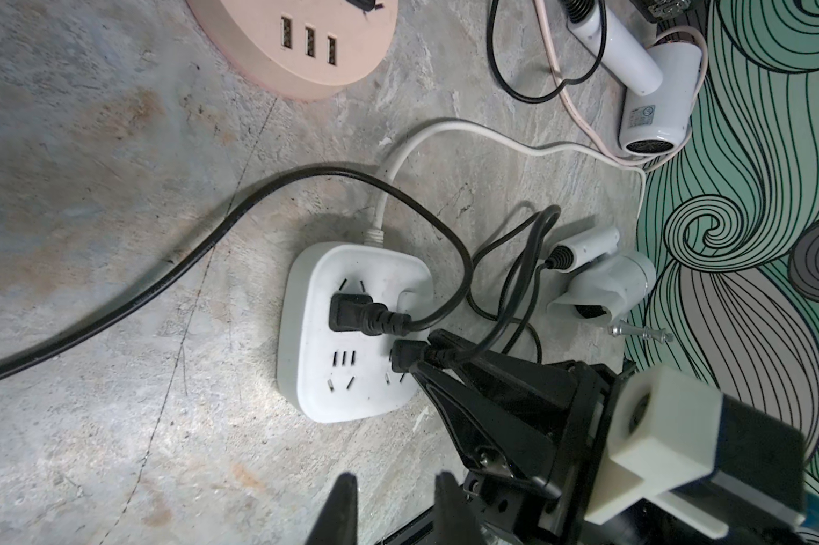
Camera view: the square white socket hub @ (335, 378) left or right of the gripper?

Left, as far as I can tell.

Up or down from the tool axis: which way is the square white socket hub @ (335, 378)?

Move down.

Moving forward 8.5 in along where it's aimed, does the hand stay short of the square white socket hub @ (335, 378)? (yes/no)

no

